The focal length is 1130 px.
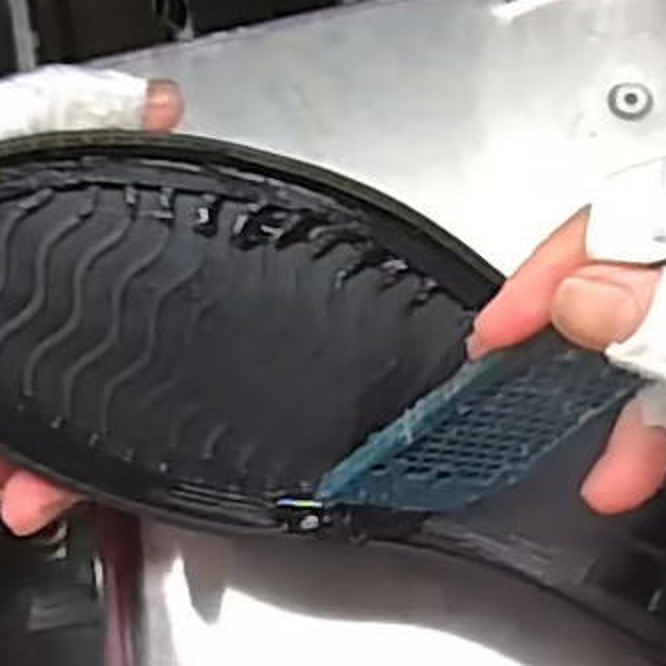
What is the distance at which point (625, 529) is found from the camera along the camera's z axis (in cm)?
28.8

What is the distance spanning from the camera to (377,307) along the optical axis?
277 mm

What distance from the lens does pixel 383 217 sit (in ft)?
0.900

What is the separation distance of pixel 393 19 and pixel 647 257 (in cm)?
22.0

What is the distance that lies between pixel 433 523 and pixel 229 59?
198mm

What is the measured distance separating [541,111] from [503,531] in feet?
0.535

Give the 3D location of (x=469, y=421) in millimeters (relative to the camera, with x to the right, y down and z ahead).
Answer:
(30, 20, 251)

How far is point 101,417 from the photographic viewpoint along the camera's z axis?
0.869ft

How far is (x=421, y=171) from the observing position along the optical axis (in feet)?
1.242

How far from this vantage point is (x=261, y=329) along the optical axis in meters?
0.272

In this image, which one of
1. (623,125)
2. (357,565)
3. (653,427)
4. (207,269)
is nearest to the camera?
(653,427)

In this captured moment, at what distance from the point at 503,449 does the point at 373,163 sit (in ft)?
0.489

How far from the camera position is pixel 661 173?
20.5 centimetres

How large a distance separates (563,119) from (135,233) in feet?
0.594

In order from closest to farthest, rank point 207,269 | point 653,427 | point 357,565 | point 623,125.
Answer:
point 653,427 → point 207,269 → point 357,565 → point 623,125

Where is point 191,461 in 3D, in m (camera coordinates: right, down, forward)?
(-0.034, 0.031, 0.272)

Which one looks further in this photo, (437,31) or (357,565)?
(437,31)

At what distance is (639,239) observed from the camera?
204 mm

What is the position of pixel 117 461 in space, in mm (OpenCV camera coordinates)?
(-50, 30, 267)

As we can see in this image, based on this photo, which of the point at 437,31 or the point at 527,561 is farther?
the point at 437,31

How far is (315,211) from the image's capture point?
27.1cm

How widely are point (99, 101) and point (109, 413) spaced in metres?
0.071

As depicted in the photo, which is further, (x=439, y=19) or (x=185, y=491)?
(x=439, y=19)
